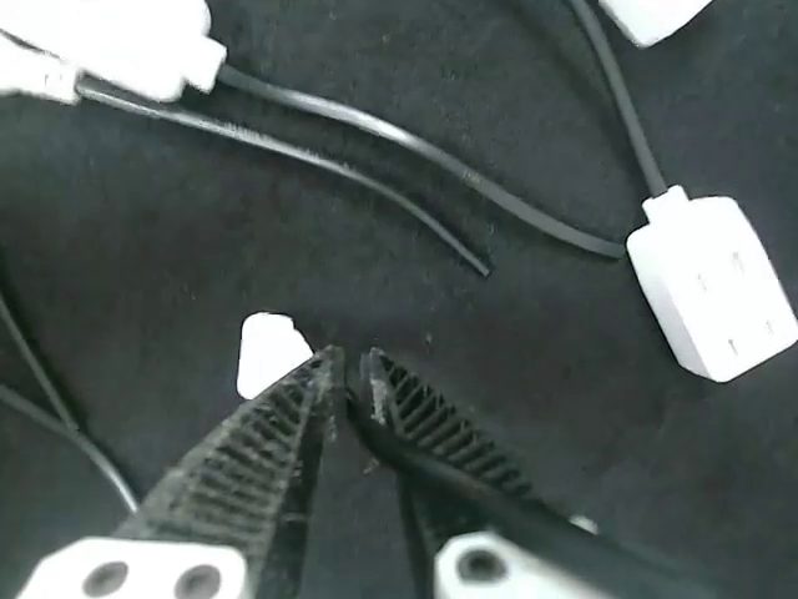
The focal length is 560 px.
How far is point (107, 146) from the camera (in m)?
0.157
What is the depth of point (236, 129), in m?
0.156
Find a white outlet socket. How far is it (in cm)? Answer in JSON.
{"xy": [717, 301], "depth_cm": 16.1}
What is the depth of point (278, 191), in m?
0.162
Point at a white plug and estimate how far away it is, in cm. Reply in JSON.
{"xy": [268, 356], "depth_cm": 16.8}
